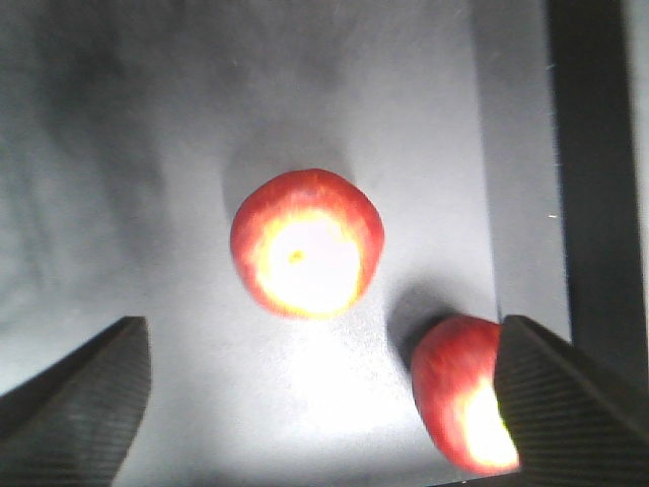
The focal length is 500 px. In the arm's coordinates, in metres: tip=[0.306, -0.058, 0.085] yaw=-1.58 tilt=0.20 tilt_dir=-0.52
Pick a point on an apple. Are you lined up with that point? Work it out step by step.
Apple: at (307, 232)
Spot straight below the gripper: (295, 254)
Gap right in the picture ≈ 0.005 m
Gap up in the picture ≈ 0.009 m
Picture right, in the arm's axes = (cos(yaw), sin(yaw)) = (cos(-1.58), sin(-1.58)) = (-0.009, -1.000)
Picture up, in the arm's axes = (-sin(yaw), cos(yaw)) = (1.000, -0.009)
Move = gap right * picture right + gap up * picture up = 0.005 * (-0.009, -1.000) + 0.009 * (1.000, -0.009) = (0.009, -0.005) m
New position = tip + move = (0.306, -0.058) + (0.009, -0.005) = (0.315, -0.063) m
Distance to move = sqrt(0.009^2 + (-0.005)^2) = 0.010 m
Lined up (within 0.02 m)? 0.010 < 0.02, so yes
